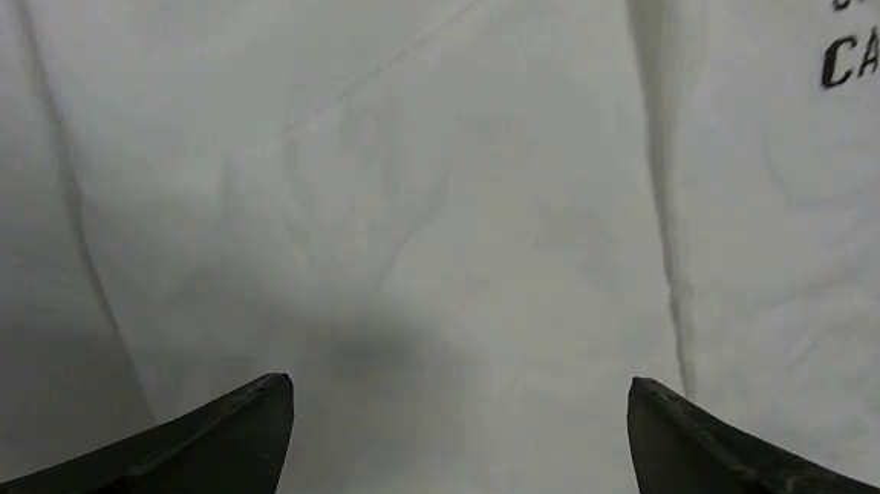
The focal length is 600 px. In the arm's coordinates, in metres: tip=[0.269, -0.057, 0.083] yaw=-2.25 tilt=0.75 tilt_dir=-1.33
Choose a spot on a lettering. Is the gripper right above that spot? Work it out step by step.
Lettering: at (873, 61)
Where the gripper would land: (365, 317)
Error right in the picture ≈ 0.252 m
Error up in the picture ≈ 0.094 m
Picture right, in the arm's axes = (cos(yaw), sin(yaw)) = (cos(-2.25), sin(-2.25)) = (-0.628, -0.778)
Picture up, in the arm's axes = (-sin(yaw), cos(yaw)) = (0.778, -0.628)
Move = error right * picture right + error up * picture up = 0.252 * (-0.628, -0.778) + 0.094 * (0.778, -0.628) = (-0.085, -0.255) m
Target = tip + move = (0.269, -0.057) + (-0.085, -0.255) = (0.184, -0.312) m
Distance to move = sqrt((-0.085)^2 + (-0.255)^2) = 0.269 m
Lined up (within 0.02 m)? 0.269 >= 0.02, so no
